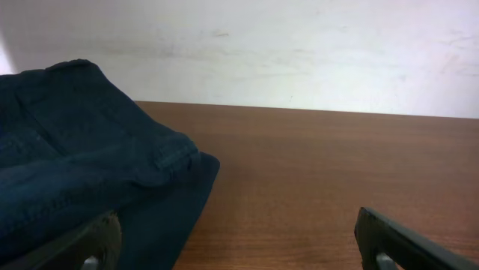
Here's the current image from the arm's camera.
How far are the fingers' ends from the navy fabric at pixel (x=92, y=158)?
149 millimetres.

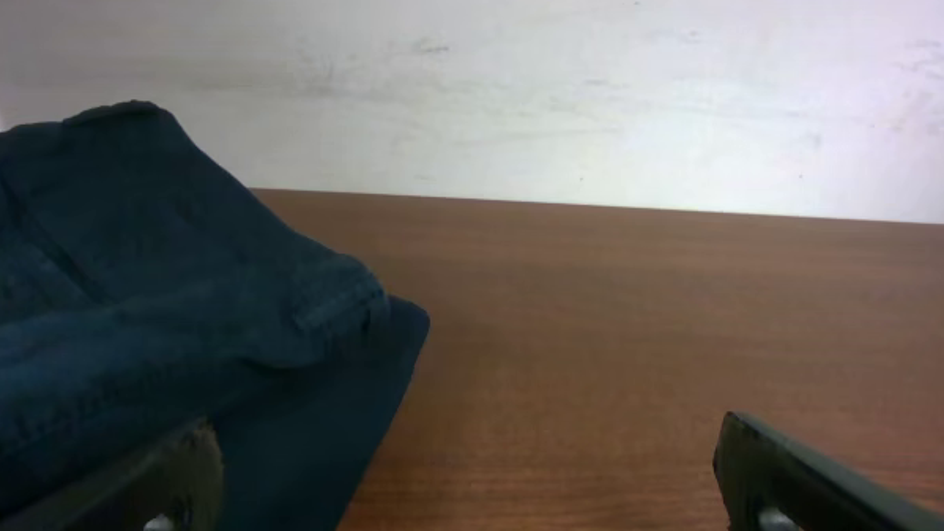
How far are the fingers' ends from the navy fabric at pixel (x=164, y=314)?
146 millimetres.

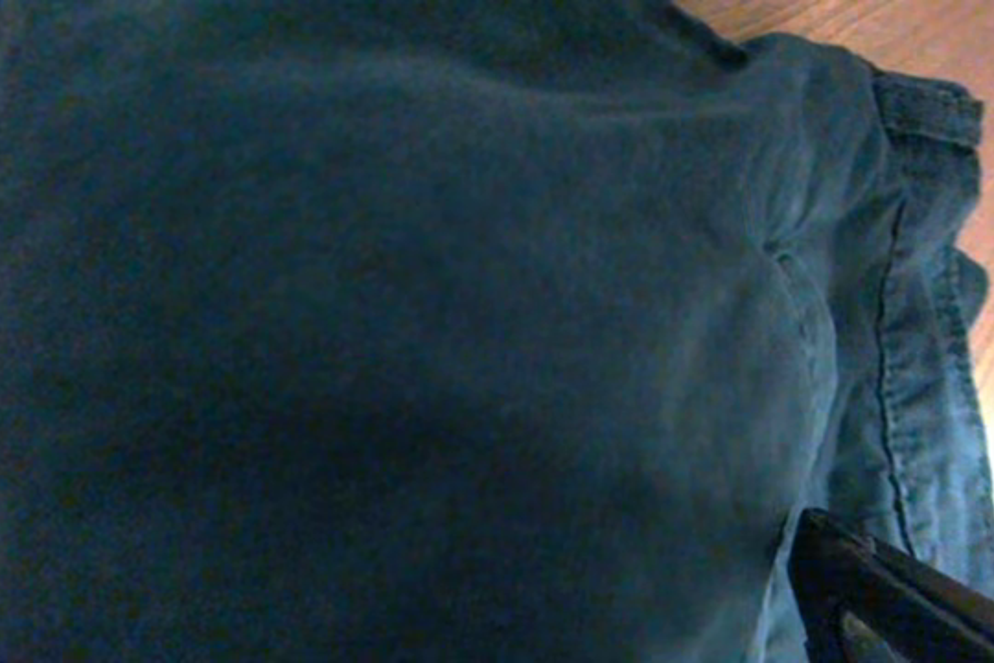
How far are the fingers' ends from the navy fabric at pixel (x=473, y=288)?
42 millimetres.

